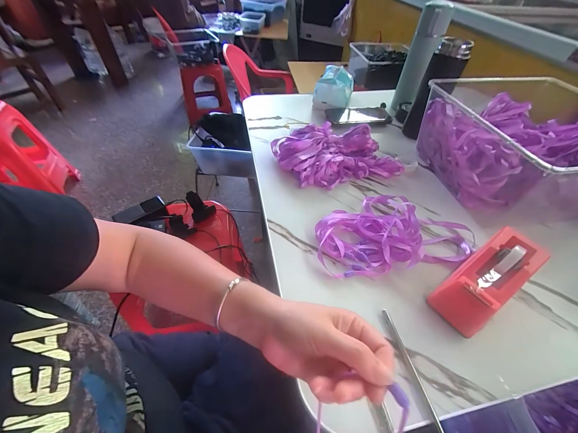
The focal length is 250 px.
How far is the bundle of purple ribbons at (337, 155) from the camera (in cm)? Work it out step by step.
Endpoints: (270, 144), (404, 169)
Physical size ~ 28.8 cm
Apparent size = sqrt((404 - 270)**2 + (169 - 144)**2) = 136 px
Distance = focal length * physical size / apparent size = 250 * 28.8 / 136 = 52.9 cm
